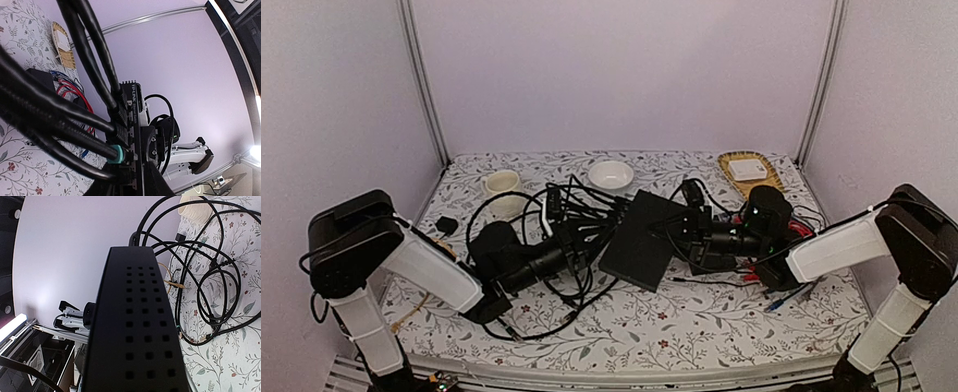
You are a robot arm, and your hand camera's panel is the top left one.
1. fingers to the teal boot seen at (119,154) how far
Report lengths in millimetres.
~29 mm
